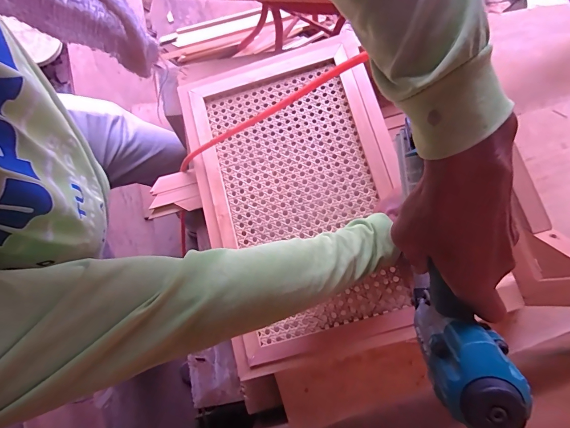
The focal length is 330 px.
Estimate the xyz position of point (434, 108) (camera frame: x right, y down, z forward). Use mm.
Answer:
(84, -60, 184)

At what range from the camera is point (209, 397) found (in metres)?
0.51

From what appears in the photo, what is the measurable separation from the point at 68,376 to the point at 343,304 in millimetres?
344

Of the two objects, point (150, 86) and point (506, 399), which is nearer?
point (506, 399)

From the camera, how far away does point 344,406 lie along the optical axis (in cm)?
50.5

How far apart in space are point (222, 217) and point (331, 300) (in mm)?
204

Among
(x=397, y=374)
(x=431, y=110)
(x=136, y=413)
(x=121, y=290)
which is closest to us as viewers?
(x=431, y=110)

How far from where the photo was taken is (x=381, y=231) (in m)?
0.41

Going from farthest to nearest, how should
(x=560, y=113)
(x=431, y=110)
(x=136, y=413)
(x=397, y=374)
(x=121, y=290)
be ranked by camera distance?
(x=136, y=413)
(x=560, y=113)
(x=397, y=374)
(x=121, y=290)
(x=431, y=110)

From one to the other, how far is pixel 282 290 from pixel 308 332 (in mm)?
198

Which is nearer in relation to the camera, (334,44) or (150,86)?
(334,44)

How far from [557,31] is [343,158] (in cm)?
60.3

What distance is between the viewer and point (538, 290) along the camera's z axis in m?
0.42

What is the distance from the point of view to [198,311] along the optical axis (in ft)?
0.78

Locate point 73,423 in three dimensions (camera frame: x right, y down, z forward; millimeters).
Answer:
(-823, 815, 1268)

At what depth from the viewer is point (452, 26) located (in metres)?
0.17

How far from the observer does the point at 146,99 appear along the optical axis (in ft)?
4.44

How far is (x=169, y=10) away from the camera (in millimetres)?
1405

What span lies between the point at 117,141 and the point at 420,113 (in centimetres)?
67.7

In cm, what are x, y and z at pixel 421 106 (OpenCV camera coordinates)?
(7.8, -6.1, 18.6)

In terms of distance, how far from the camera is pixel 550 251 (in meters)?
0.41

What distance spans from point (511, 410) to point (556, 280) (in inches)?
11.02

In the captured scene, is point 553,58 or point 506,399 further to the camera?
point 553,58
